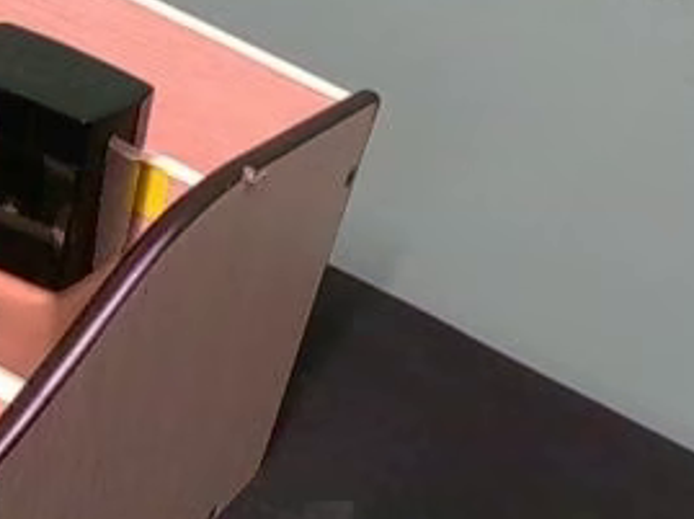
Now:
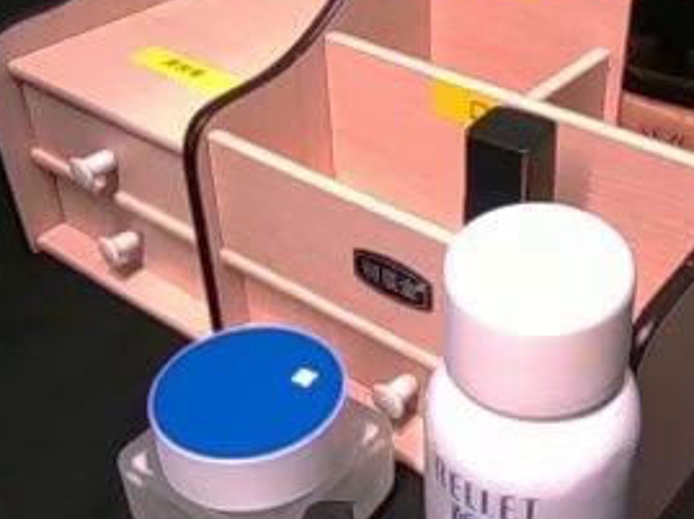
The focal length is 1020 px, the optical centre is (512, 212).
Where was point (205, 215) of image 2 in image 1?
out of view
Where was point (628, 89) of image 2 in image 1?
out of view
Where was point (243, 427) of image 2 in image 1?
out of view
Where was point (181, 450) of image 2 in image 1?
out of view
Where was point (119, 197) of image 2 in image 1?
out of view
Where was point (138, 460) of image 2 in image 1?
out of view
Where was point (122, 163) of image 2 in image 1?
out of view
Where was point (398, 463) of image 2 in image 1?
out of view
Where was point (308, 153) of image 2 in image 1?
out of view
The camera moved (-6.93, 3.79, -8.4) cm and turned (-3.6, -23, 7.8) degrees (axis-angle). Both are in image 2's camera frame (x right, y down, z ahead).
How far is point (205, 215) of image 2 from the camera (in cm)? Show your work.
Match in image 1: out of view, so can't triangulate
Depth by eye ≈ 34.0 cm
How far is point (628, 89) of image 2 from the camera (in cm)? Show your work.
Match in image 1: out of view, so can't triangulate
Depth by eye ≈ 32.2 cm
